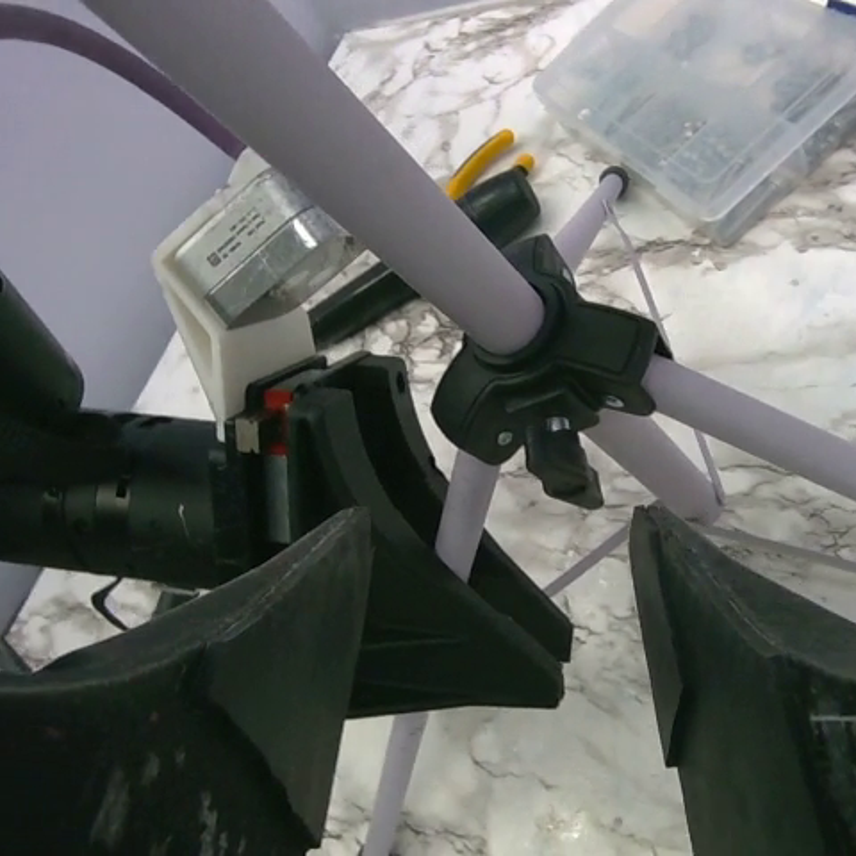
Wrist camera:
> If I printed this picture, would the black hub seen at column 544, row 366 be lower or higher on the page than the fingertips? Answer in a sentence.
In the picture, the black hub seen at column 544, row 366 appears higher than the fingertips.
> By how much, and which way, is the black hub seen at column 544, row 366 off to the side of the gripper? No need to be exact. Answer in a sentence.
I'd say 1 cm to the right.
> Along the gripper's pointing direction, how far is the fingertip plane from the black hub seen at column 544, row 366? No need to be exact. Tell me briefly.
4 cm.
